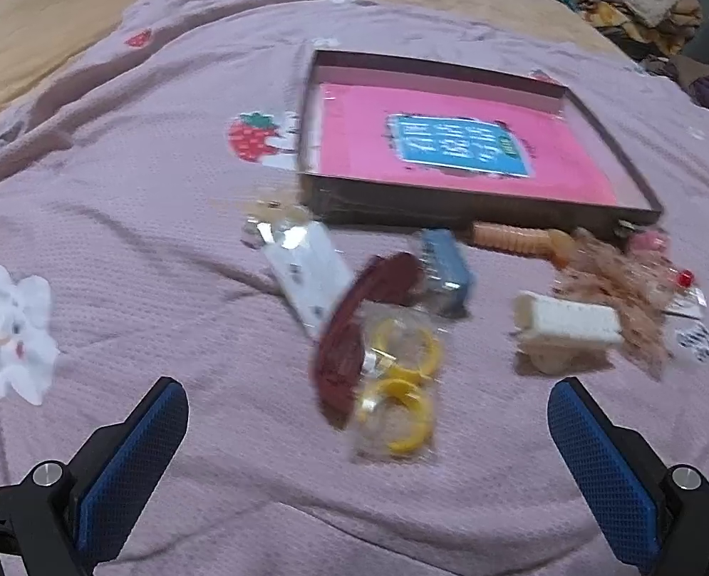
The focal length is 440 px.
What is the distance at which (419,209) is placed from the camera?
28.8 centimetres

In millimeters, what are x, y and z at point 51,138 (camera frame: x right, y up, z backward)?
(-277, 131, -313)

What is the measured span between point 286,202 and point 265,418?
5.25 inches

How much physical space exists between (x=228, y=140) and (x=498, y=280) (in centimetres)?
24.0

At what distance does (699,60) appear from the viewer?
128.3cm

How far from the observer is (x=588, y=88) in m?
0.526

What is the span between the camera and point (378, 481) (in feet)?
0.631

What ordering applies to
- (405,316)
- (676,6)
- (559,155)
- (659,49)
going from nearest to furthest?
(405,316) → (559,155) → (676,6) → (659,49)

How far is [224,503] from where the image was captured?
0.181m

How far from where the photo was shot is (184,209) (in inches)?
11.31

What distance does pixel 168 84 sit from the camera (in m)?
0.384

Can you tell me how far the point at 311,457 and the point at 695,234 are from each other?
0.415 m

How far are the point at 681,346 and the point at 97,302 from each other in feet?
1.305

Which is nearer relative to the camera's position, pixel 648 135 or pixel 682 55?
pixel 648 135

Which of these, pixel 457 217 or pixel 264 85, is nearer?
pixel 457 217

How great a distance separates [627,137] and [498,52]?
236mm

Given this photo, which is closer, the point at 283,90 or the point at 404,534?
the point at 404,534

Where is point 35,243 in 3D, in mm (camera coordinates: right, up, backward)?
(-225, 28, -249)

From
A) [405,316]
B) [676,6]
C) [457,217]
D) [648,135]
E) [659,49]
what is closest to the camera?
[405,316]

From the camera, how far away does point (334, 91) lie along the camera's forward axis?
418 millimetres

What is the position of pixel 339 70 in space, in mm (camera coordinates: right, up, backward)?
(-17, 227, -420)

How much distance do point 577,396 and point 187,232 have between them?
0.248 metres

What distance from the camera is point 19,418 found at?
0.189 m
